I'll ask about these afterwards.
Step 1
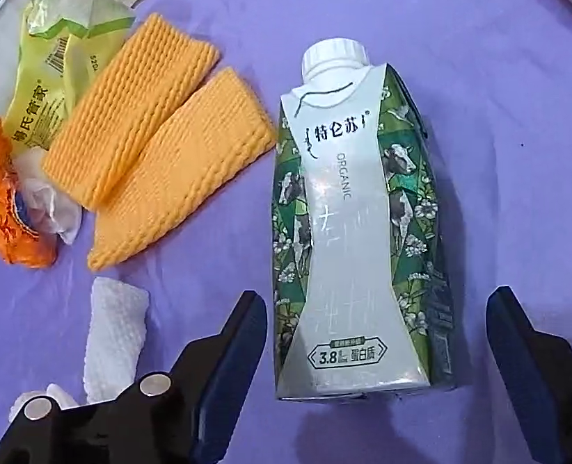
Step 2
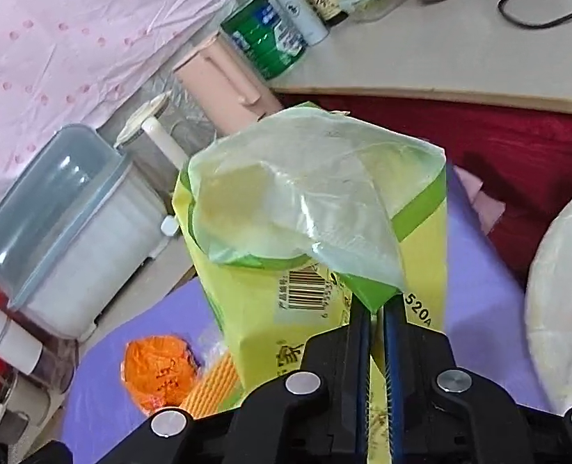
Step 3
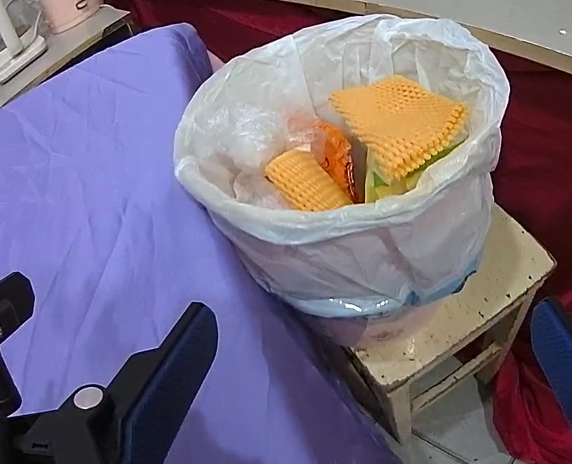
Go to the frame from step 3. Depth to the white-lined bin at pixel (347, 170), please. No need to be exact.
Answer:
The camera depth at the white-lined bin at pixel (347, 170) is 16 inches.
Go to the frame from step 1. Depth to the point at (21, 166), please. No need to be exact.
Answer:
The point at (21, 166) is at a depth of 11 inches.
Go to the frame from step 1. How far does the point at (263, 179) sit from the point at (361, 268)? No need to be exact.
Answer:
The vector from the point at (361, 268) to the point at (263, 179) has a length of 4 inches.
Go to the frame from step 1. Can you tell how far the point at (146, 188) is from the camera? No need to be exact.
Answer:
The distance from the camera to the point at (146, 188) is 10 inches.
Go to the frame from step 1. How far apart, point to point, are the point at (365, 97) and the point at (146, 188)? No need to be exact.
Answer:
The Euclidean distance from the point at (365, 97) to the point at (146, 188) measures 6 inches.
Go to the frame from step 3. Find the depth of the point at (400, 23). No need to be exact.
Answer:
The range from the camera to the point at (400, 23) is 14 inches.
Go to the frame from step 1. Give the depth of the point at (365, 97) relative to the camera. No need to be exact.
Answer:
Along the camera's viewing axis, the point at (365, 97) is 6 inches out.
